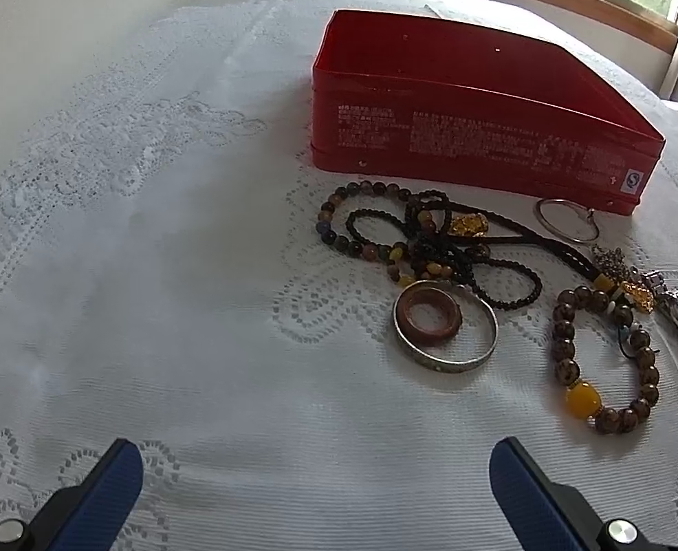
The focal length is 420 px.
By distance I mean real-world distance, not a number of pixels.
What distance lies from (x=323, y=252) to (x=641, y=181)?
0.235m

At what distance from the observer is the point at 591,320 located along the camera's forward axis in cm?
19.3

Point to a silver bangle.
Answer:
(444,327)

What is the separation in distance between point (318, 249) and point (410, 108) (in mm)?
102

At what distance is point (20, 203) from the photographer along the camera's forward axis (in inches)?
10.12

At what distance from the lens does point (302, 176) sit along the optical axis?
26.4 centimetres

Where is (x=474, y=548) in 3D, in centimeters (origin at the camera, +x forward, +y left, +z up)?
(11.8, -4.8, -9.1)

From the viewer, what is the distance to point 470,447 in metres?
0.145

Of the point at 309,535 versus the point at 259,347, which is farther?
the point at 259,347

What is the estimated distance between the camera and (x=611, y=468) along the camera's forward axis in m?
0.136

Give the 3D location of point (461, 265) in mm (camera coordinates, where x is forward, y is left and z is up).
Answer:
(205, -61, 6)

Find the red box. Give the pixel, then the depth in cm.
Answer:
(479, 109), 22.9 cm

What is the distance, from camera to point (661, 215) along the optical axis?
0.275 m

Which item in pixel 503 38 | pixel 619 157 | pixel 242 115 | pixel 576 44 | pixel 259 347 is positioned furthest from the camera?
pixel 576 44

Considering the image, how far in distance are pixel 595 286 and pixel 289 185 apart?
190 mm

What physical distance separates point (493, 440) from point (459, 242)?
0.370 feet

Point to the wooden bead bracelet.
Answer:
(606,358)

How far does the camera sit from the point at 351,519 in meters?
0.126

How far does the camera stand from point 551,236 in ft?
0.778

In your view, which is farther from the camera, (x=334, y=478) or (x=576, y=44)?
(x=576, y=44)
